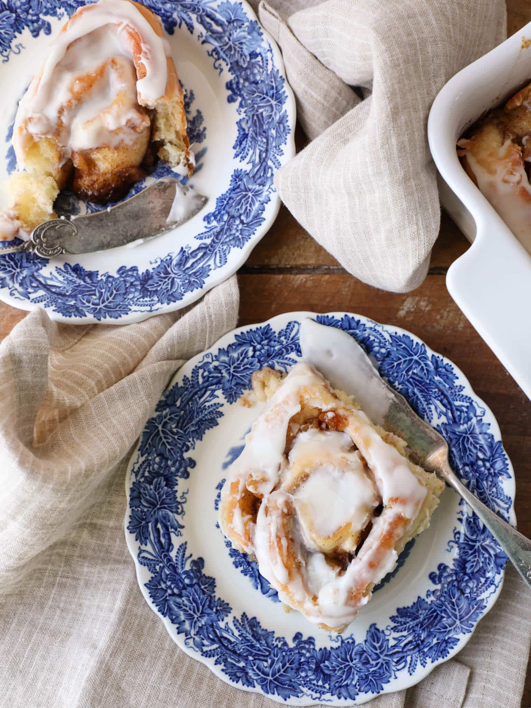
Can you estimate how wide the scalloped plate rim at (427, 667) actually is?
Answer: Roughly 18.0cm
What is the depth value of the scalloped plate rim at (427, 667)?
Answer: Roughly 42.6cm
